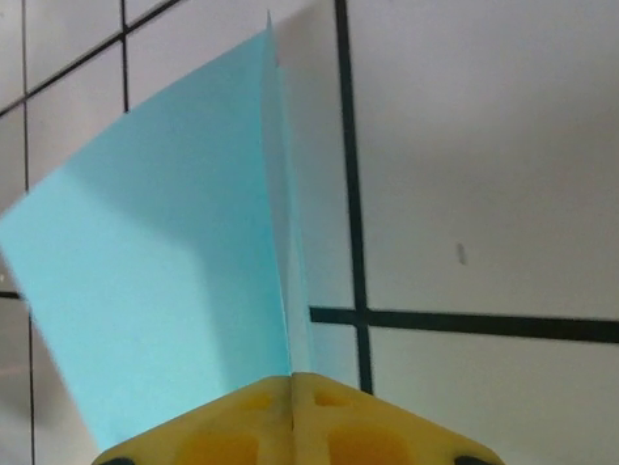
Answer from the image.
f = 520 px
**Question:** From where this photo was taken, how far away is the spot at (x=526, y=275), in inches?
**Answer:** The camera is 3.7 in from the spot at (x=526, y=275).

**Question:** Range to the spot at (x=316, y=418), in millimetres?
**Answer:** Somewhere near 74 mm.

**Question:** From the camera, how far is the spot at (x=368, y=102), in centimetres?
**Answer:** It's roughly 11.6 cm from the lens.

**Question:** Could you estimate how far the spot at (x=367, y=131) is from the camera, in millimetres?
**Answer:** Approximately 116 mm.

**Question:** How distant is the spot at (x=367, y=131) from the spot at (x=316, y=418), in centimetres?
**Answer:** My estimate is 6.6 cm.

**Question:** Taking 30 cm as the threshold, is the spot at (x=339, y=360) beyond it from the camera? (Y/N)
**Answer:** N.

